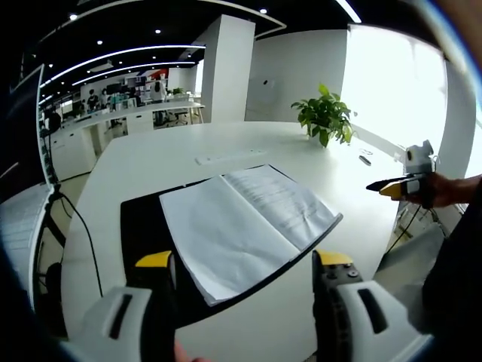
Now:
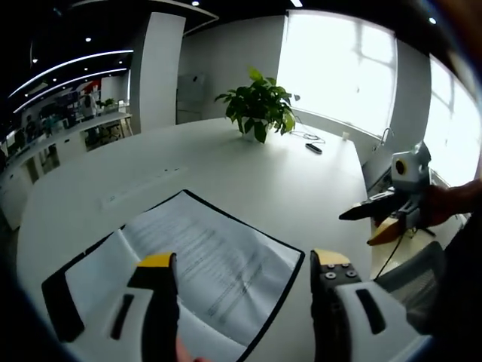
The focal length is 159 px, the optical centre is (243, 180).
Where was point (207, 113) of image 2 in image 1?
[276, 116]
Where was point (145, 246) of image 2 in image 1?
[243, 186]
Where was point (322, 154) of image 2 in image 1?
[371, 166]
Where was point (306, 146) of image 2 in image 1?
[359, 157]
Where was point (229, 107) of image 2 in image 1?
[300, 114]
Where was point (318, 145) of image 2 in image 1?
[369, 158]
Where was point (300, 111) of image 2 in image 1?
[359, 128]
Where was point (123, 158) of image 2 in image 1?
[211, 137]
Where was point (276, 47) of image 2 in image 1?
[340, 62]
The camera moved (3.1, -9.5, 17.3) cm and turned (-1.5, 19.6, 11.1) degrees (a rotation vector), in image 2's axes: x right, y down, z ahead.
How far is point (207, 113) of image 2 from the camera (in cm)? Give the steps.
Match in image 1: (276, 116)
Lens distortion: too large to triangulate
Depth: about 291.0 cm
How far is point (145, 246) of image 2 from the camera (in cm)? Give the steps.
Match in image 1: (243, 186)
Lens distortion: too large to triangulate
Depth: about 22.2 cm
